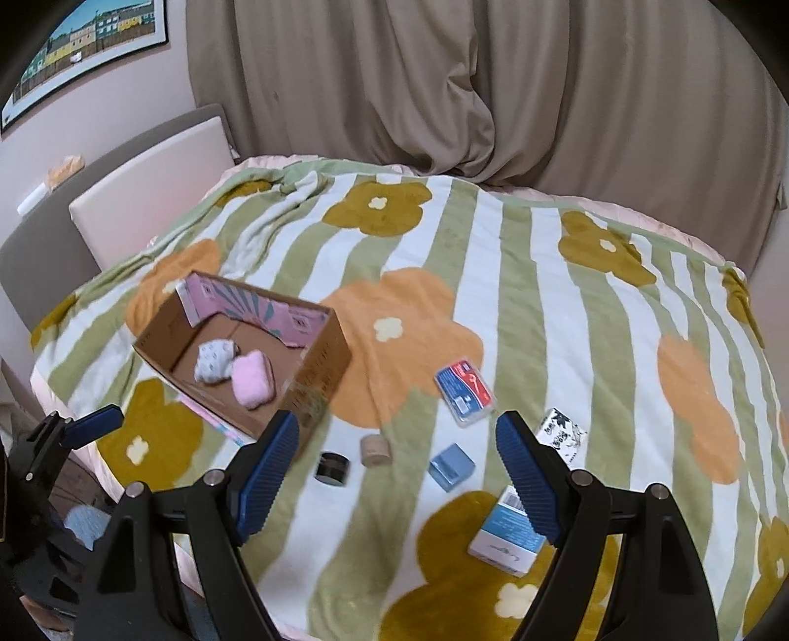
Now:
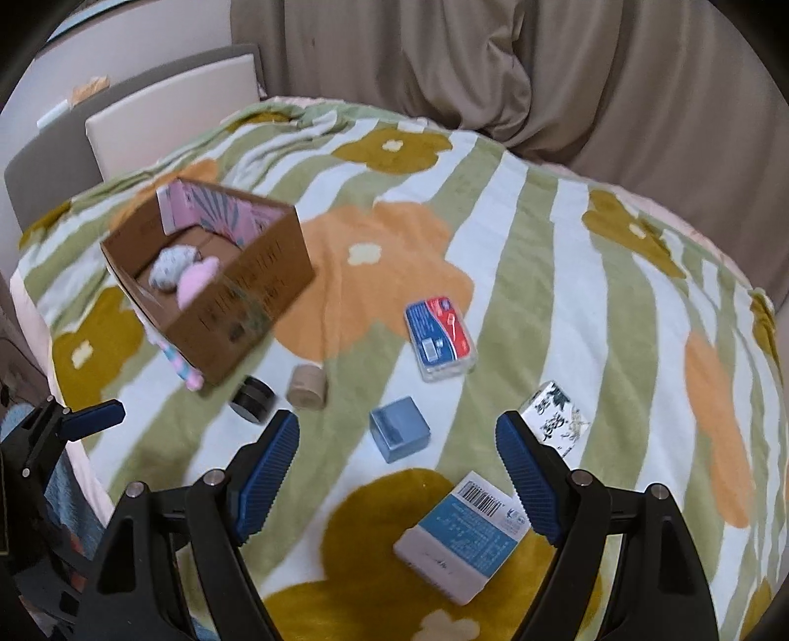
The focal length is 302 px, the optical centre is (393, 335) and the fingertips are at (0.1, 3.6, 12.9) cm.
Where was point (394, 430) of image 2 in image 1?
[451, 470]
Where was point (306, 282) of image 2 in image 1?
[347, 363]
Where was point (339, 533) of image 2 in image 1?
[426, 549]
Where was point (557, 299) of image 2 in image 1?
[549, 340]
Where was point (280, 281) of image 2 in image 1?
[331, 370]
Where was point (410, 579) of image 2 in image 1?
[484, 567]
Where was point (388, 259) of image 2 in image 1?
[409, 331]
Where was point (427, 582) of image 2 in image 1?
[496, 566]
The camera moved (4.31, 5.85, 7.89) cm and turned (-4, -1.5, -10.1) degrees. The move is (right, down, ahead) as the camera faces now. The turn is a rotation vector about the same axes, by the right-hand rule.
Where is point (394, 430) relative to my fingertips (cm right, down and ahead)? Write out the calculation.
Match in image 1: (451, 470)
Lens distortion: too large to triangulate
Depth by eye ≈ 22.1 cm
Right of the camera ≈ 0.1 cm
Down from the camera ≈ 7.2 cm
From the fingertips = (right, down, depth) - fingertips = (0.1, 7.2, 22.1) - (0.1, 3.6, 12.9) = (0.0, 3.6, 9.2) cm
Between the fingers? no
